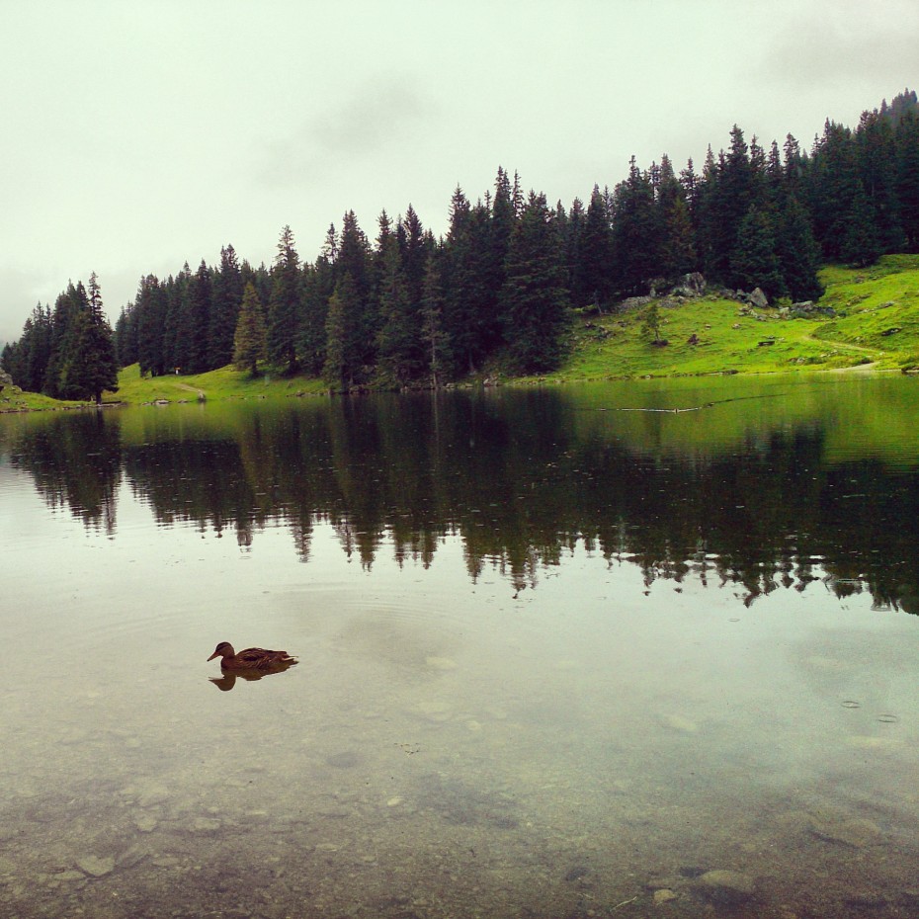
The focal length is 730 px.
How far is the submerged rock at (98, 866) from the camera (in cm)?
573.0
